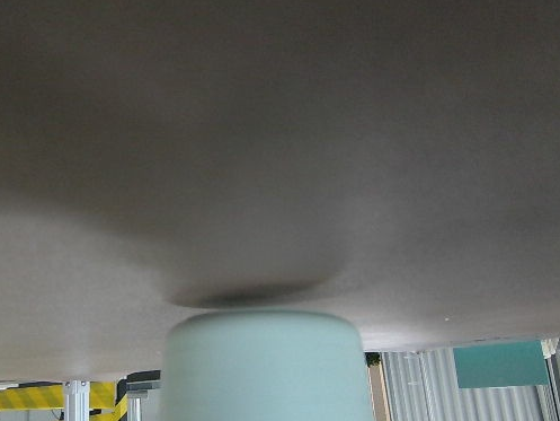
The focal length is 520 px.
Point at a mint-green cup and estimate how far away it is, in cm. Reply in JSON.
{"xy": [263, 411], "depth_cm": 10.8}
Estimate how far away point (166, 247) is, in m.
0.089
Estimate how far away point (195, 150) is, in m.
0.052
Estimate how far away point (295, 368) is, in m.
0.114
